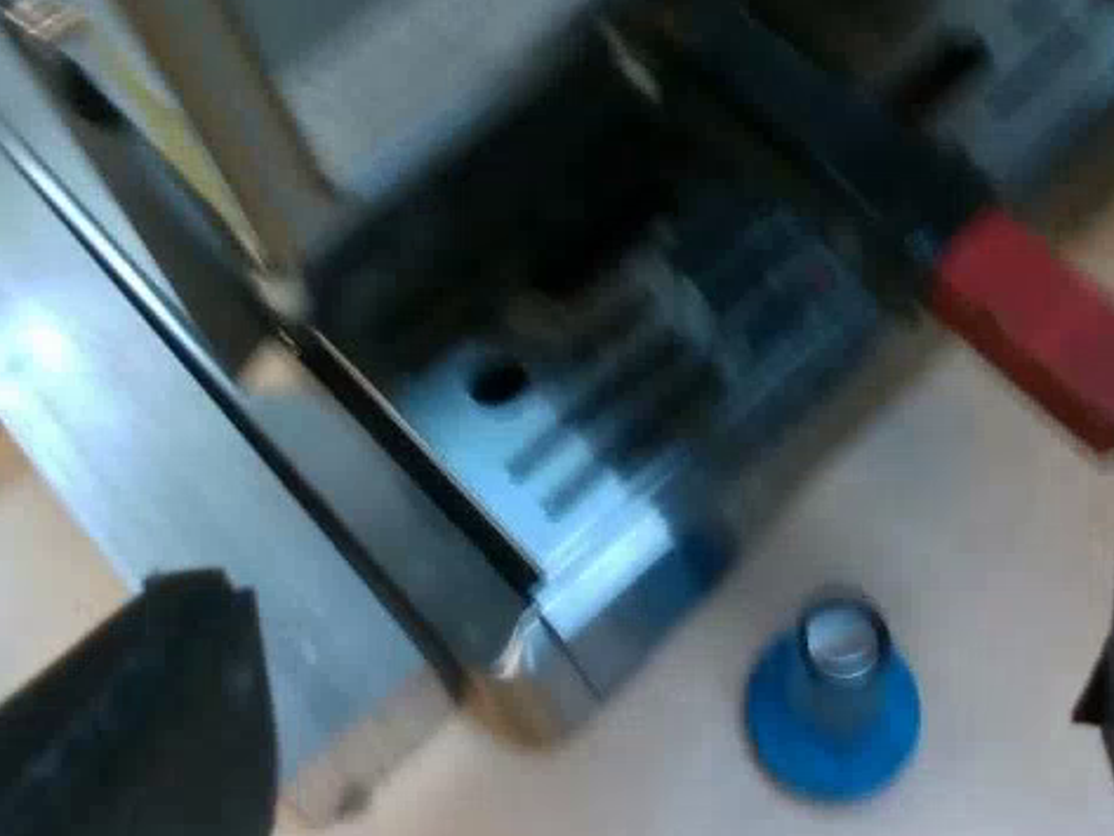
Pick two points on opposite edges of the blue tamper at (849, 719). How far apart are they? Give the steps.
Actual size: about 5.2 cm
Edges: (770, 640), (901, 772)
Apparent size = sqrt((901 - 770)^2 + (772 - 640)^2) = 186 px
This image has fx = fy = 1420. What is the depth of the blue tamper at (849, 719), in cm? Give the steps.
Distance = focal length * actual size / apparent size = 1420 * 5.2 / 186 = 39.7 cm
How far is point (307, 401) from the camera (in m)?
0.422
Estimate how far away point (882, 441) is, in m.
0.464
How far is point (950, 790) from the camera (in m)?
0.409
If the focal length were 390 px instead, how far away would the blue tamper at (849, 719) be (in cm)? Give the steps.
Distance = focal length * actual size / apparent size = 390 * 5.2 / 186 = 10.9 cm
